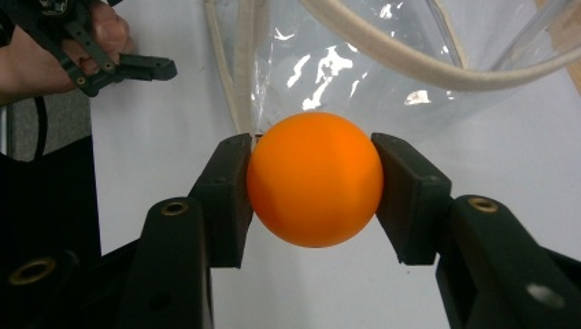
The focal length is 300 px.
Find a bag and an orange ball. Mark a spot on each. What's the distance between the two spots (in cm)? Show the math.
Bag: at (400, 65), depth ≈ 9.2 cm
Orange ball: at (315, 174), depth ≈ 8.6 cm
Gap across the image ≈ 4.3 cm
Depth gap = 9.2 - 8.6 = 0.6 cm
Straight-line distance = sqrt(gap across the image^2 + depth gap^2) = sqrt(4.3^2 + 0.6^2) = 4.3 cm
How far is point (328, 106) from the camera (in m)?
0.30
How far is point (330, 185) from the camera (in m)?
0.09
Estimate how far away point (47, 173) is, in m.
0.40
